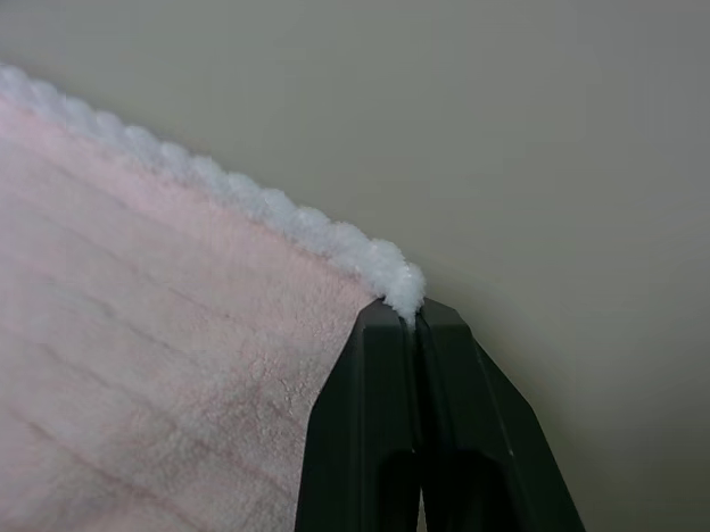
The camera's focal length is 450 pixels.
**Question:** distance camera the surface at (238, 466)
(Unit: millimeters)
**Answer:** 84 millimeters.

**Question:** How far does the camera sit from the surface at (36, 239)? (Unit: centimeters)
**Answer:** 10.9 centimeters.

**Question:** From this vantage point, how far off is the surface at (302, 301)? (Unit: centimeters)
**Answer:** 9.7 centimeters.

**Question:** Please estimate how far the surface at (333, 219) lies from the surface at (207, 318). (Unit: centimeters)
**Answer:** 3.8 centimeters.

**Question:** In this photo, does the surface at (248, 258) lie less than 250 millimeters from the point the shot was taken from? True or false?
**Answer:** True.

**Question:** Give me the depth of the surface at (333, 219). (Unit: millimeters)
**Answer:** 112 millimeters.

